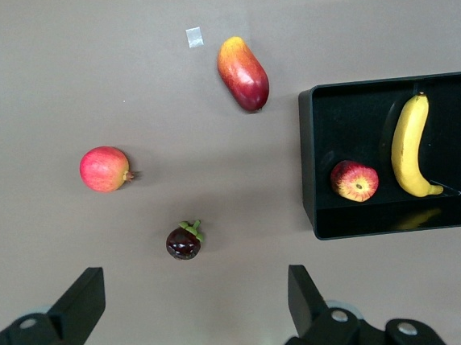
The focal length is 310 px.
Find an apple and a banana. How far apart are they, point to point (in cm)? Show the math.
Apple: at (354, 180), depth ≈ 50.3 cm
Banana: at (411, 121), depth ≈ 51.4 cm
Difference in the image plane ≈ 14.0 cm
Depth difference = 51.4 − 50.3 = 1.1 cm
Distance = √(difference in the image plane² + depth difference²) = √(14.0² + 1.1²) = 14.0 cm
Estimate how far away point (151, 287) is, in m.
0.61
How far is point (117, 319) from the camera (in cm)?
62.9
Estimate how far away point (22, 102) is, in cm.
53.7
